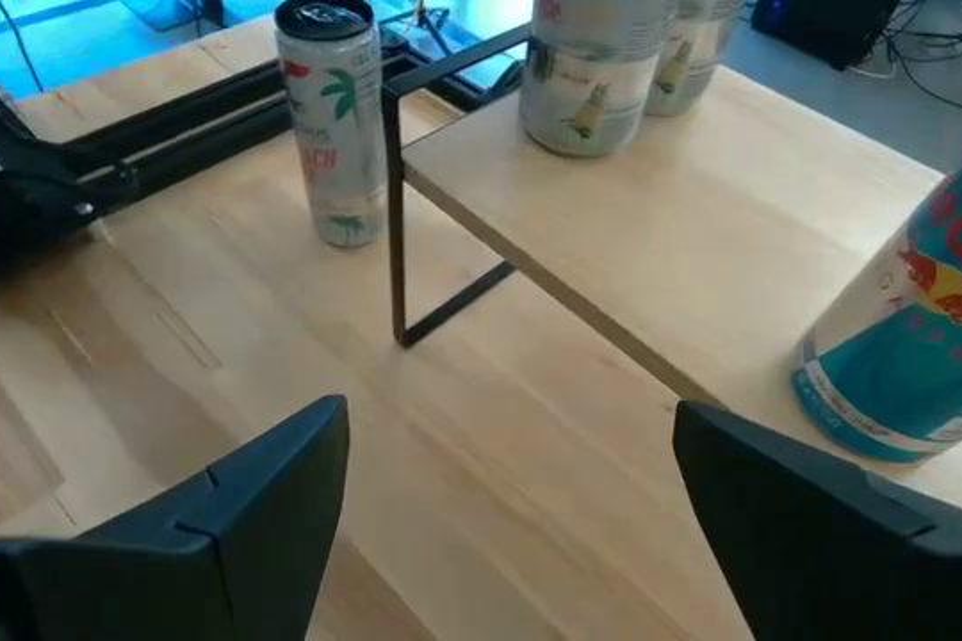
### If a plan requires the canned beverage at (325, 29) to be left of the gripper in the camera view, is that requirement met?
yes

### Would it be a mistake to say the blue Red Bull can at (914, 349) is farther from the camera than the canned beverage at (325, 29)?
yes

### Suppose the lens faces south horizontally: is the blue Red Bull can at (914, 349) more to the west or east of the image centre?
west

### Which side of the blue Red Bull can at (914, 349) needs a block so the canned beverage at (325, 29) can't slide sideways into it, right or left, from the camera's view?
left

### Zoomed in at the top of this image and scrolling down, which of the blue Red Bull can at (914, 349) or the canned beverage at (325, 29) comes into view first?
the canned beverage

